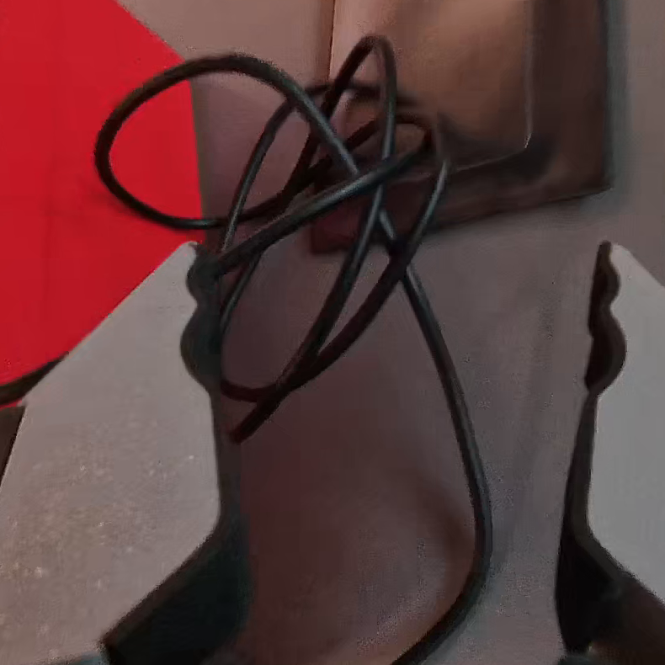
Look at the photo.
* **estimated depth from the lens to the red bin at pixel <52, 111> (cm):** 24.6
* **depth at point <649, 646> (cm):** 6.4
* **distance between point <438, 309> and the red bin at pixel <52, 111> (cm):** 15.1
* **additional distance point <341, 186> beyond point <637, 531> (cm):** 10.7
